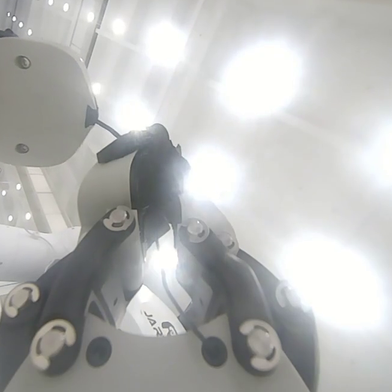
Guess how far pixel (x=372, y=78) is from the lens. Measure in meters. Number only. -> 3.79
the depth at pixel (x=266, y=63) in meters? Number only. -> 4.29
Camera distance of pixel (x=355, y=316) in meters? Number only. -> 4.74
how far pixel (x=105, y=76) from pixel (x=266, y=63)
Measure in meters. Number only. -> 3.53
